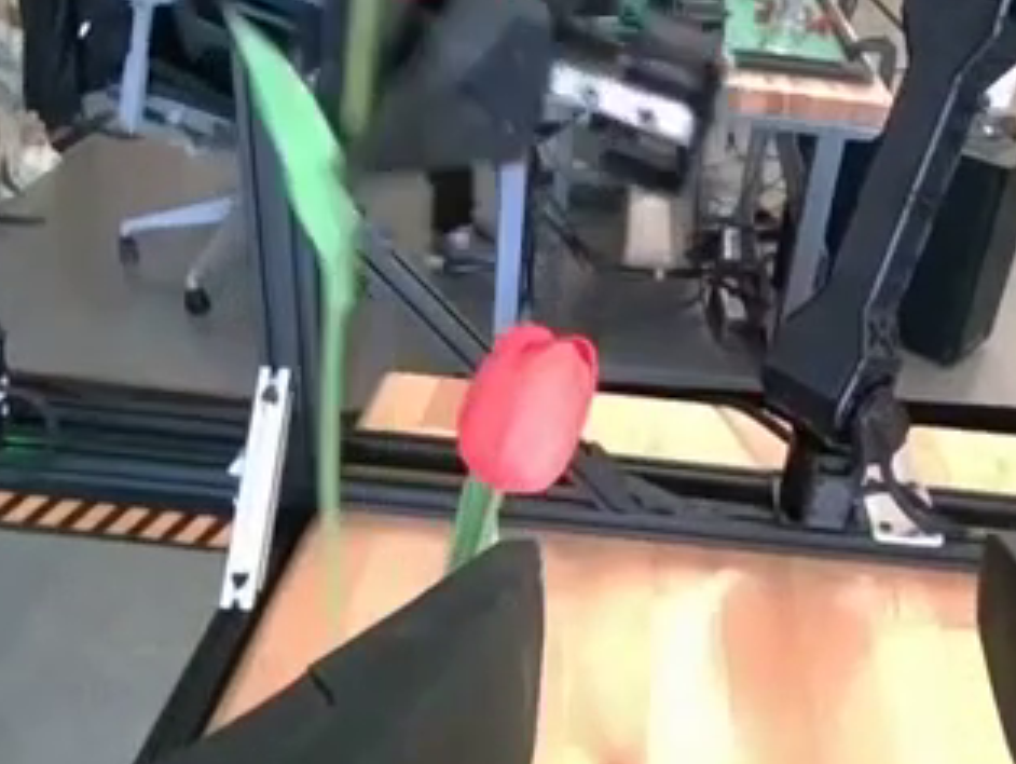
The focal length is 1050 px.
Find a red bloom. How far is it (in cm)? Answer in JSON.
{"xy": [538, 373], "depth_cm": 28.9}
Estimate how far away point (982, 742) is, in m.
0.61
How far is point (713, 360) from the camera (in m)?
2.32
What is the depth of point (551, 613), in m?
0.67
